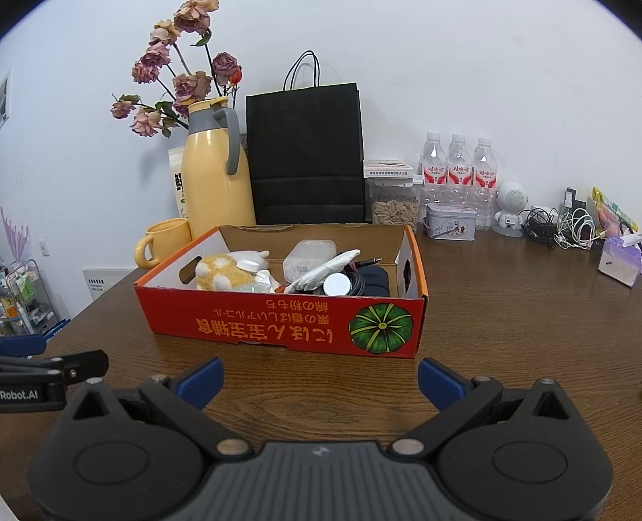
### What's the 3D distance pixel 264,83 to pixel 447,431?
[1] 79 centimeters [2] 114 centimeters
[1] 79 centimeters

### Can you tell how far pixel 264,83 is from the camera?
[1] 61 centimeters [2] 36 centimeters
[1] 61 centimeters

### How much farther off is pixel 496,238 than pixel 250,348?
[1] 28 centimeters [2] 7 centimeters [3] 14 centimeters
[1] 28 centimeters

### Please tell me the depth of pixel 386,408 as seen from the camera.
[1] 23 centimeters [2] 9 centimeters [3] 14 centimeters
[1] 23 centimeters

